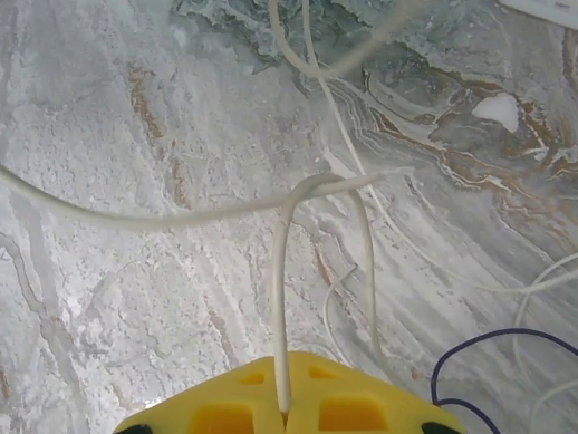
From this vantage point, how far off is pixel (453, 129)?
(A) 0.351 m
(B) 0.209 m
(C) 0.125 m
B
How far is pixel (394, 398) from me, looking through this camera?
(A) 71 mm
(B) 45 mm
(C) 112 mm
A
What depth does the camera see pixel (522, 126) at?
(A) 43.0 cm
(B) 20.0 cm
B
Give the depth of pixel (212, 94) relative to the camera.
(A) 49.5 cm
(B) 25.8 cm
B
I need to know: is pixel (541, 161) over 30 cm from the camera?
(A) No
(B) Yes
A
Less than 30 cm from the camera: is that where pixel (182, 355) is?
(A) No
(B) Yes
B
